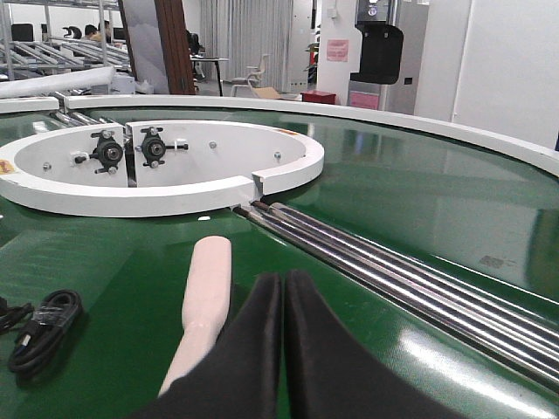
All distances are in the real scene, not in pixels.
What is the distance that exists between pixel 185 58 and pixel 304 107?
0.744 metres

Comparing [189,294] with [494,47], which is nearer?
[189,294]

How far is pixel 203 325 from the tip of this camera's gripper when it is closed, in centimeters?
20.2

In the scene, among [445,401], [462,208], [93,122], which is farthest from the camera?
[93,122]

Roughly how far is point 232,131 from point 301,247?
65.4 cm

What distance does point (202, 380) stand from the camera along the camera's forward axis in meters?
0.068

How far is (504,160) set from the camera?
1066 millimetres

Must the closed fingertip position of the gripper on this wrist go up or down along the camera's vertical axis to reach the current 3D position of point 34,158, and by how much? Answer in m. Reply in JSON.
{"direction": "up", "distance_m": 0.101}

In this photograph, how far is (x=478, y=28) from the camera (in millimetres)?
3279

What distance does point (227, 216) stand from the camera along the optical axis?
65.6 cm

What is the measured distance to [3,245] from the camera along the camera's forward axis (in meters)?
0.540

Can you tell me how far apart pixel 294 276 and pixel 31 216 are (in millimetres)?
623

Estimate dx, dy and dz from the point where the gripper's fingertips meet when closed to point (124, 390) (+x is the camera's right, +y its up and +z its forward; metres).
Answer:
(-0.117, -0.119, 0.209)

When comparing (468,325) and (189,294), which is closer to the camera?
(189,294)

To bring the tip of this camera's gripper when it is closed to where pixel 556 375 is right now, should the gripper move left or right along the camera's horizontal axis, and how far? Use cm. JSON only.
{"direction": "right", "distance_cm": 23.0}

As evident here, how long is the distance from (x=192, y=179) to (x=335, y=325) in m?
1.127

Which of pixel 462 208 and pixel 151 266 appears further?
pixel 462 208

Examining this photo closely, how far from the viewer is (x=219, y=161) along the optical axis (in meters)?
1.176

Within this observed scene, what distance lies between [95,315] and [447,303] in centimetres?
35.5

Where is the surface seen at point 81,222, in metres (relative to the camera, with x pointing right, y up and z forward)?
(-0.276, -0.039, 0.607)

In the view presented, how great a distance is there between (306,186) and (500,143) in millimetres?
629

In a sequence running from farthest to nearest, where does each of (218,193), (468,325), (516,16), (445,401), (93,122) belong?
(516,16)
(93,122)
(218,193)
(468,325)
(445,401)

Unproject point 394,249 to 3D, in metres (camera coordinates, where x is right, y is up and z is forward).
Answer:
(0.154, -0.074, 0.581)

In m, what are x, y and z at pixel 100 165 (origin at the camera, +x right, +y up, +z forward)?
(-0.428, 0.069, 1.042)

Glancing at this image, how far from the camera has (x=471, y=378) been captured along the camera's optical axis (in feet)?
1.167

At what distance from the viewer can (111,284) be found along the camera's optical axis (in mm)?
468

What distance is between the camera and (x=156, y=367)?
354 millimetres
